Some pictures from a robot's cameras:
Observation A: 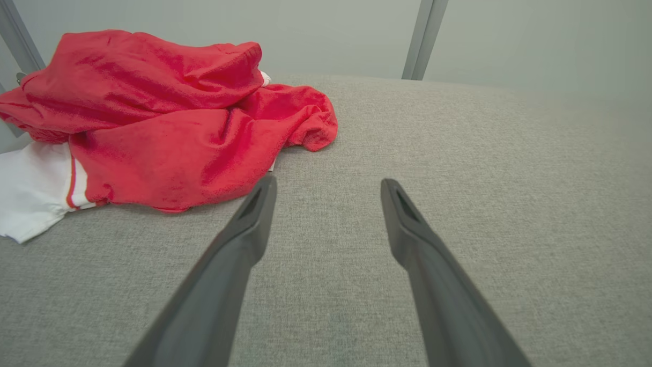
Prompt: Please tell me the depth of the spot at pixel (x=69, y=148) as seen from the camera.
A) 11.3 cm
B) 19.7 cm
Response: B

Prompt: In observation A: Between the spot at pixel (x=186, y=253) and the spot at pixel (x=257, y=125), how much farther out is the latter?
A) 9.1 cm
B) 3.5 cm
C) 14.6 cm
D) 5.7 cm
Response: D

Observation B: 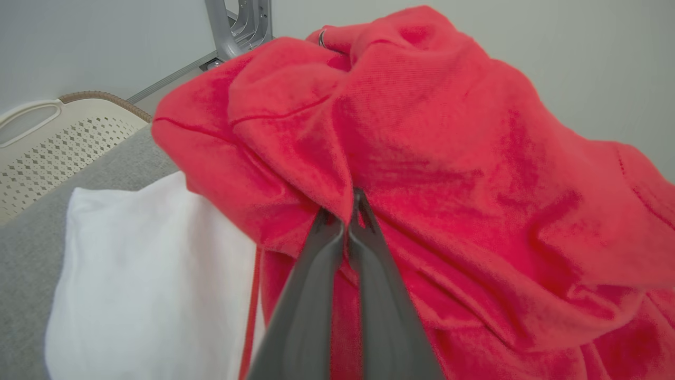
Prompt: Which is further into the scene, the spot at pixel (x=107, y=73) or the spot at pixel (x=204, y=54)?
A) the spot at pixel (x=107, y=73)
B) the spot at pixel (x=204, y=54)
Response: B

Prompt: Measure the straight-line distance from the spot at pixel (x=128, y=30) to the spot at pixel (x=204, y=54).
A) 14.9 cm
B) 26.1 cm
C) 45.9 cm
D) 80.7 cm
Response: A

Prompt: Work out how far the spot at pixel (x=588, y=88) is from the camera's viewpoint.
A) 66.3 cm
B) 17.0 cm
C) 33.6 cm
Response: C

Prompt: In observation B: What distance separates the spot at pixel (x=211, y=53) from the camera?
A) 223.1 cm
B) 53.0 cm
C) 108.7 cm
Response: B

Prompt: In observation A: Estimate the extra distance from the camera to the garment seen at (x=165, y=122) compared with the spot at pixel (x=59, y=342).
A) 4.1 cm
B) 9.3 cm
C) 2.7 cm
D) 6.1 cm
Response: D

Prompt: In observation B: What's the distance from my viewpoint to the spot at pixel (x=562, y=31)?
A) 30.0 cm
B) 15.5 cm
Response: A

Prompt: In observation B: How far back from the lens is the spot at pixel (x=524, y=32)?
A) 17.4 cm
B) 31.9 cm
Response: B

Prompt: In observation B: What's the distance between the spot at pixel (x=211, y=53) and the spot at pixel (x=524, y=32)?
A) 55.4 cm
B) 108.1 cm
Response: A

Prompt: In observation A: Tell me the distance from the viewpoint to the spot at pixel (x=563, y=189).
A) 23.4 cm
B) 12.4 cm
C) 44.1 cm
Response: A

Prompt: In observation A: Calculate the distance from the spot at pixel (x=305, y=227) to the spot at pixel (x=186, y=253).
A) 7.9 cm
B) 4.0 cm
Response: A

